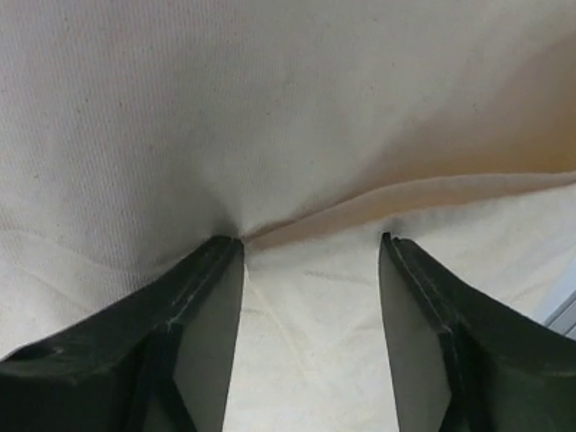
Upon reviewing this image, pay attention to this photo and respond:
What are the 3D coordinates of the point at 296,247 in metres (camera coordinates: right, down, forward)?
(0.002, 0.008, 0.153)

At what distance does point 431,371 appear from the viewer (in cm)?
9.2

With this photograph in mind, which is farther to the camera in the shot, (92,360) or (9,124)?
(9,124)

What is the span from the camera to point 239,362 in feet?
0.624

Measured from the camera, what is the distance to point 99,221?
12.3 cm

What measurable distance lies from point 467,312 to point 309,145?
2.43 inches

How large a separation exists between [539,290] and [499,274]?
0.032m

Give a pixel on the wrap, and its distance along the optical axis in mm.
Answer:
(545, 137), 154 mm

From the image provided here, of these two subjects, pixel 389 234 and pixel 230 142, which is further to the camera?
pixel 389 234

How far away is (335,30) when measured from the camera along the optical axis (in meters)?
0.122

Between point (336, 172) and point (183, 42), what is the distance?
2.19 inches

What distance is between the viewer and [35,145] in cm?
10.8

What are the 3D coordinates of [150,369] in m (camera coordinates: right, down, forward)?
(-0.018, 0.019, 0.074)

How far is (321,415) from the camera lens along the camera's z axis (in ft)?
0.790

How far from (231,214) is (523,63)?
89mm

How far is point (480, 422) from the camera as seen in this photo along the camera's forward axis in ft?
0.217

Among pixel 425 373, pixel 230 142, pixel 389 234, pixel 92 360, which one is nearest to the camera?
pixel 92 360

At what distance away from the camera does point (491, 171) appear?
0.158 metres
